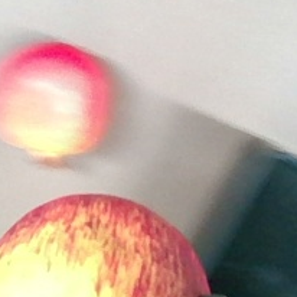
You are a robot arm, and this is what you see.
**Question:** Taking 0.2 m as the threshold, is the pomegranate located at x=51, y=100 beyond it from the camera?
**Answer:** yes

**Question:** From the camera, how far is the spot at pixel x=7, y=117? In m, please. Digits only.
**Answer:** 0.363

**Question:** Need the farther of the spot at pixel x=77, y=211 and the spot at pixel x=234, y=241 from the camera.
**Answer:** spot at pixel x=234, y=241

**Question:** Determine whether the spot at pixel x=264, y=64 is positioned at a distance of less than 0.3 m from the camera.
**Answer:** no

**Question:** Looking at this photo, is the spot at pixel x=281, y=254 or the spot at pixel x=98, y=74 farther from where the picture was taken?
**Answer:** spot at pixel x=281, y=254

